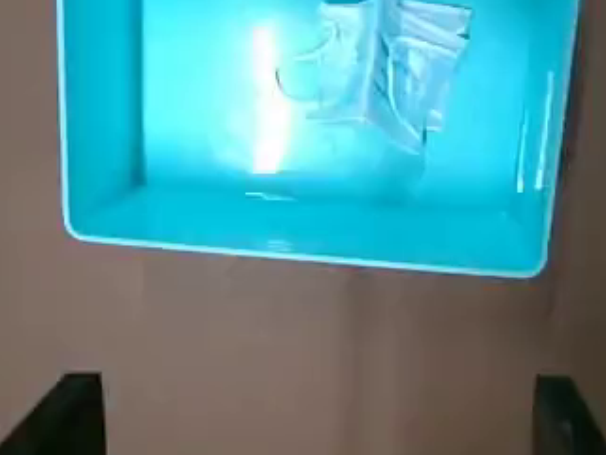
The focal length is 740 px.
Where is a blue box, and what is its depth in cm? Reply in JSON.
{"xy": [319, 252], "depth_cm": 48.7}
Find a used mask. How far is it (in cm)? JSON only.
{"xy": [378, 65], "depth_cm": 53.2}
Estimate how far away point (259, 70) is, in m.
0.559
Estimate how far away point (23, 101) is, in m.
0.577
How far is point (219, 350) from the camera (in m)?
0.614
